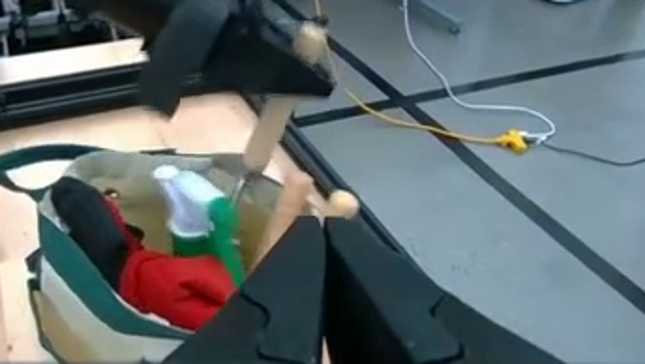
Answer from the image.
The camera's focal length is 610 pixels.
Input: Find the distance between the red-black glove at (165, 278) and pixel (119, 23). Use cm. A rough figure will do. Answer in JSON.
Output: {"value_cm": 14}
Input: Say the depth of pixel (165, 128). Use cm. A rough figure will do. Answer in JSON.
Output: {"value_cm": 68}
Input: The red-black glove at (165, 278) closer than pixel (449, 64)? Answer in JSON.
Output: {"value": true}
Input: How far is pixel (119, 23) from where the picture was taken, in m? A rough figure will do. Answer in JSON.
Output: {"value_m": 0.31}
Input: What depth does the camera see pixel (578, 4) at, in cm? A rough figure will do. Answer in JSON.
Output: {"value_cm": 355}
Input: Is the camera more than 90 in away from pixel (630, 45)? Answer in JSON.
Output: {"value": true}
